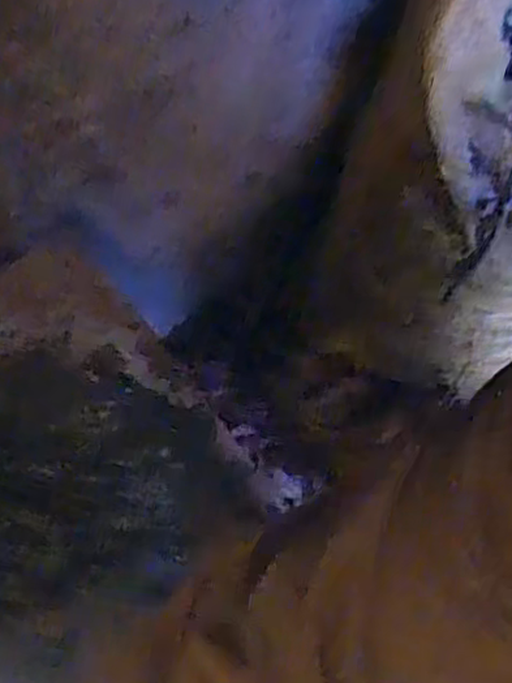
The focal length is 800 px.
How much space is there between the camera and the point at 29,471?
0.664 metres

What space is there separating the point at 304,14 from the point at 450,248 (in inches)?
13.51

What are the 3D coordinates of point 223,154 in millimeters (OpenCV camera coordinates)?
(-44, -252, 1169)

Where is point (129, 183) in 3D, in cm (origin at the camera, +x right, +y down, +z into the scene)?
(-15.9, -19.3, 106.3)

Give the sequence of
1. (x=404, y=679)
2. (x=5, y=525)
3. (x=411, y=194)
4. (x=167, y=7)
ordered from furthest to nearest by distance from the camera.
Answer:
1. (x=411, y=194)
2. (x=167, y=7)
3. (x=5, y=525)
4. (x=404, y=679)

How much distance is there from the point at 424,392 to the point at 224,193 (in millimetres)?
458

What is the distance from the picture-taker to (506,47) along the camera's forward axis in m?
1.006

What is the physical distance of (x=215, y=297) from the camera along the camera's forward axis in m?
1.287

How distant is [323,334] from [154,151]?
1.294 ft

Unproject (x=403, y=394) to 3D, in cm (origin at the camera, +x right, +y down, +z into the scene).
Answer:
(24.8, 9.3, 133.4)

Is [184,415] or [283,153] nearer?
[184,415]

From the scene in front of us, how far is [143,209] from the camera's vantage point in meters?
1.114

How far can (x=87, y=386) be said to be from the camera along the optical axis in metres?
0.717

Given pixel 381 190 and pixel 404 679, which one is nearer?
pixel 404 679

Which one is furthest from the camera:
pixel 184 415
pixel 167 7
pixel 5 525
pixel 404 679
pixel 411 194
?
pixel 411 194

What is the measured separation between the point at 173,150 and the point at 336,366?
0.462m

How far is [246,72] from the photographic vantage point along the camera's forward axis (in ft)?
3.600

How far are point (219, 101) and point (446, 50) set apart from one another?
0.287 m

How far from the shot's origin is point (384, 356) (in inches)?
50.96

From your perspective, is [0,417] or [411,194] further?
[411,194]

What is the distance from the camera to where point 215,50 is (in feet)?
3.300

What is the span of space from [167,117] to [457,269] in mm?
421

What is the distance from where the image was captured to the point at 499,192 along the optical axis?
100.1 centimetres
